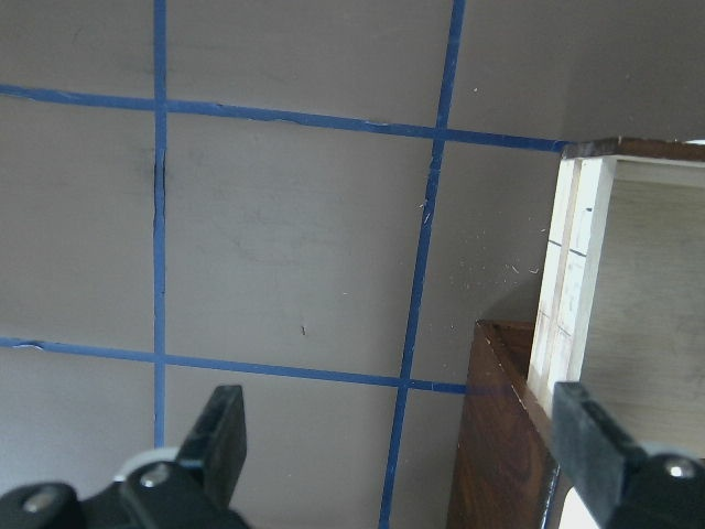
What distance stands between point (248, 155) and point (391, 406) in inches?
10.69

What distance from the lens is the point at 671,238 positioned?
0.341 meters

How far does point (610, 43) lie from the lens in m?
0.417

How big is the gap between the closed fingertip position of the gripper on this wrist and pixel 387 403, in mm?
359

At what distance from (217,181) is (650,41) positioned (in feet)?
1.239

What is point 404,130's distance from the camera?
0.437m

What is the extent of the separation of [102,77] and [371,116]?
0.227 meters

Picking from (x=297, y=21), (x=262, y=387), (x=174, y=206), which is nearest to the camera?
(x=297, y=21)

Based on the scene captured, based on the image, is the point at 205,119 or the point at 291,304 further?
the point at 291,304

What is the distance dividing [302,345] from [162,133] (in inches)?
8.90

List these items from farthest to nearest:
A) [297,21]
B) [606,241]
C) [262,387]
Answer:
[262,387] > [297,21] > [606,241]

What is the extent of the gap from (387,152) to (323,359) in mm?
203

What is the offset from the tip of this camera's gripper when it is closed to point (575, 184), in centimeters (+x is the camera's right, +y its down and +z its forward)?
(11.9, -8.6, 15.4)

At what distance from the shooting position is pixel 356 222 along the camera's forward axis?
0.458 m

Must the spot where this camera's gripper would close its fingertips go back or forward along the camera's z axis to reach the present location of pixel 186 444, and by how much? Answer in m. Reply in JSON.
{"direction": "back", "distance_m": 0.047}

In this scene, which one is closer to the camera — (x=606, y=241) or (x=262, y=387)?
(x=606, y=241)

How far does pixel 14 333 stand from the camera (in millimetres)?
491

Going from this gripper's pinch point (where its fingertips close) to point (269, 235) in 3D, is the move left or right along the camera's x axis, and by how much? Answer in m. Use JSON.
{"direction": "left", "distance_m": 0.094}

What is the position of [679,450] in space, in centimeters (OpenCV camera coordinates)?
(22.8, 13.5, 36.9)

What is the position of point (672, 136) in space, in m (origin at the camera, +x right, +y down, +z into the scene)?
(0.263, -0.108, 0.435)

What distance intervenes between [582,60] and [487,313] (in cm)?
23.0

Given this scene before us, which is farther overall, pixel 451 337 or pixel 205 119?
pixel 451 337

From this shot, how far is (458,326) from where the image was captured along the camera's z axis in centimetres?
48.2

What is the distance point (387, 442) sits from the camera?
515mm

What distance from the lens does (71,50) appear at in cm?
42.4

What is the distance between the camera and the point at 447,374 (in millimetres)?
495

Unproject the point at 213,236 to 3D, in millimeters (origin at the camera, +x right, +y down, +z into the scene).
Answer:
(-133, -24, 463)
